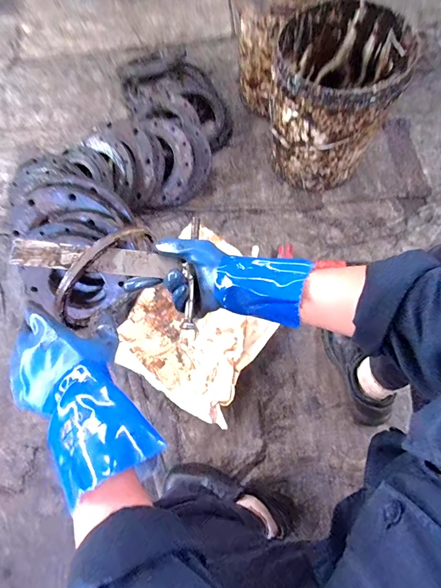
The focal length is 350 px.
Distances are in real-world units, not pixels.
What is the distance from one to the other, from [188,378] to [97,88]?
1.004 m

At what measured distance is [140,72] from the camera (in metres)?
1.069

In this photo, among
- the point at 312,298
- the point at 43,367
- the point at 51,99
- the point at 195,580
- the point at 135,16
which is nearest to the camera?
the point at 195,580

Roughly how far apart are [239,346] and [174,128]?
60.6cm

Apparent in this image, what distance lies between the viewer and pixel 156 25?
1234 mm

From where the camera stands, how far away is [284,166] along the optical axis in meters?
0.920

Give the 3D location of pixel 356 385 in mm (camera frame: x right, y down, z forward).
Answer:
(278, 186, 712)

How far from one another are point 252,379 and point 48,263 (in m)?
0.516

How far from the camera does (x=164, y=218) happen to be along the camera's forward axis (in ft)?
3.098

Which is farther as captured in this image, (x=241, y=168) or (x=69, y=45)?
(x=69, y=45)

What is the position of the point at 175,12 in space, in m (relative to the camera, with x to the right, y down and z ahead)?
(-0.164, -1.025, 1.244)

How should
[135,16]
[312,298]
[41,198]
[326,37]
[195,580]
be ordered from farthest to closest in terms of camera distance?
1. [135,16]
2. [326,37]
3. [41,198]
4. [312,298]
5. [195,580]

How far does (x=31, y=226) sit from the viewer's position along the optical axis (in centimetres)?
76.7

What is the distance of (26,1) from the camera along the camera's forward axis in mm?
1340

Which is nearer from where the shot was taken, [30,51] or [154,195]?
[154,195]

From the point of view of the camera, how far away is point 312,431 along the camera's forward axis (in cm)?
76.0

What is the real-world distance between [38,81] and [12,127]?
0.196m

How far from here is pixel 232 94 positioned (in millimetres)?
1094

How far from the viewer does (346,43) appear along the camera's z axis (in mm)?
817

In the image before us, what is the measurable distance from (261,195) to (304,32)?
38.0 cm

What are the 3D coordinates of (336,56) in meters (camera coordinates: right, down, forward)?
(0.286, -0.585, 0.847)

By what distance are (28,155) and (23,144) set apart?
0.063m

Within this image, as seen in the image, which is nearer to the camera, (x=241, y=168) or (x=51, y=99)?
(x=241, y=168)
